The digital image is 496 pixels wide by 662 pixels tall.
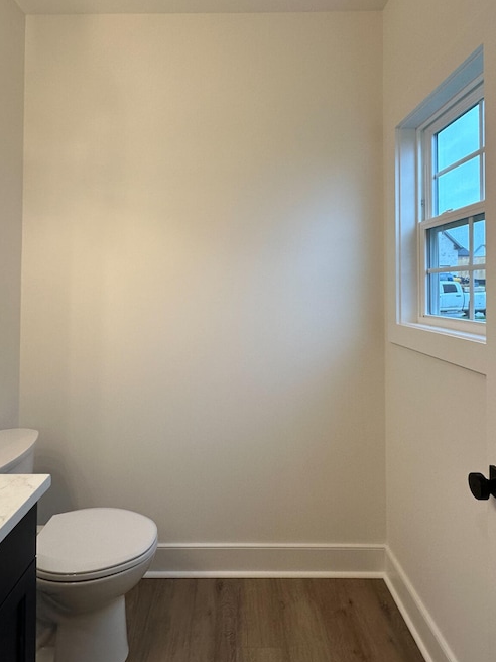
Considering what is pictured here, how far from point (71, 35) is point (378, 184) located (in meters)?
1.58

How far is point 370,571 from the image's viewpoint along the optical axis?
212cm

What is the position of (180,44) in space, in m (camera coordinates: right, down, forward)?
(-0.31, -1.33, 2.09)

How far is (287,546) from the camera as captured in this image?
6.97 ft

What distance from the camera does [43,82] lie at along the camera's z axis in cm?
209

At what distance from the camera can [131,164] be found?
2.10 meters

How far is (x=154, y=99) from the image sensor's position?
2.09 m

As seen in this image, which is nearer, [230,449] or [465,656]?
[465,656]

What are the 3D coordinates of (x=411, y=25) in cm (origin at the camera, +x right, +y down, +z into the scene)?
(64, -118, 173)

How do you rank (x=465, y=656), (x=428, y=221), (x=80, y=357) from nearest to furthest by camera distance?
(x=465, y=656)
(x=428, y=221)
(x=80, y=357)

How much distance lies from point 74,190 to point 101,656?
74.2 inches

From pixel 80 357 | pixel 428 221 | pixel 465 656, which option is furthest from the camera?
pixel 80 357

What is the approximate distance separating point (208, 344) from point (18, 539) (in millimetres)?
1211

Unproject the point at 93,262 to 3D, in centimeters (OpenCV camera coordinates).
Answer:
(-72, -32, 212)

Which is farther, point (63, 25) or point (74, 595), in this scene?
point (63, 25)

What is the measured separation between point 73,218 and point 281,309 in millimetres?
1063

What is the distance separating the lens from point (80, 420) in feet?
7.00

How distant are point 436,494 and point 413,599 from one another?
51 centimetres

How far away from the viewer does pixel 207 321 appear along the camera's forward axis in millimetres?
2116

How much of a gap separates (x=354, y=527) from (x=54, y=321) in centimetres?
172

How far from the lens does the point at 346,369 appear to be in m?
2.11

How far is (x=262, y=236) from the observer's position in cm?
210

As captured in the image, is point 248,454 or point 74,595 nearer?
point 74,595
